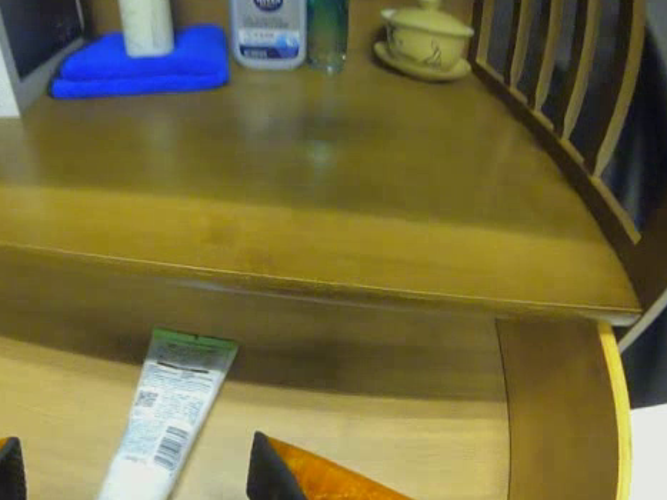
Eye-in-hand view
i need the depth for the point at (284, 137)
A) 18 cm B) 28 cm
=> B
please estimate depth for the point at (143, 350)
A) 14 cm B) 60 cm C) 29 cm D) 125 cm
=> C
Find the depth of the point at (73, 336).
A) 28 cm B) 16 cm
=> A
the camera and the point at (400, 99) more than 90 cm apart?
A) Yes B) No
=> B
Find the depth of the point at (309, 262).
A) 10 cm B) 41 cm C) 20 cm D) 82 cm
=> C
